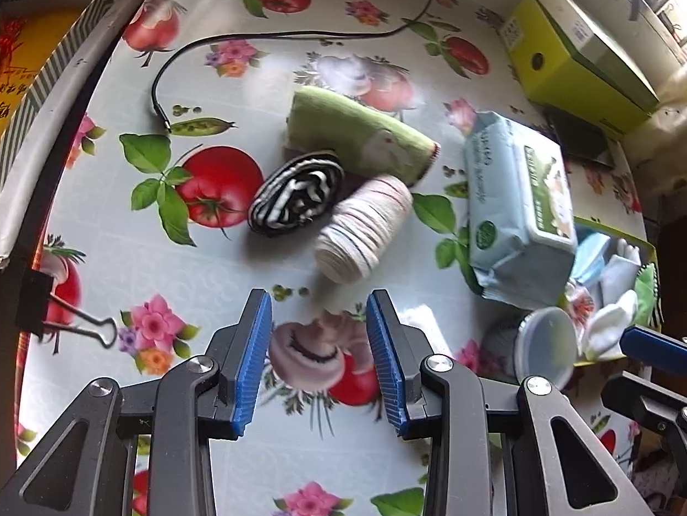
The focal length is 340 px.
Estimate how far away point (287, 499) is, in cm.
18.0
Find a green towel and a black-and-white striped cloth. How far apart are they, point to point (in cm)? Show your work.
Green towel: at (371, 143), depth ≈ 23.8 cm
Black-and-white striped cloth: at (301, 190), depth ≈ 23.4 cm
Offset across the image ≈ 6.1 cm
Depth offset = 23.8 − 23.4 = 0.4 cm
Total distance = √(offset across the image² + depth offset²) = √(6.1² + 0.4²) = 6.1 cm
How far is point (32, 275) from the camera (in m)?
0.193
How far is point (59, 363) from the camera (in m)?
0.178
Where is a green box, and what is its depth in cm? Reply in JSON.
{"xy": [570, 66], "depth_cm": 30.2}
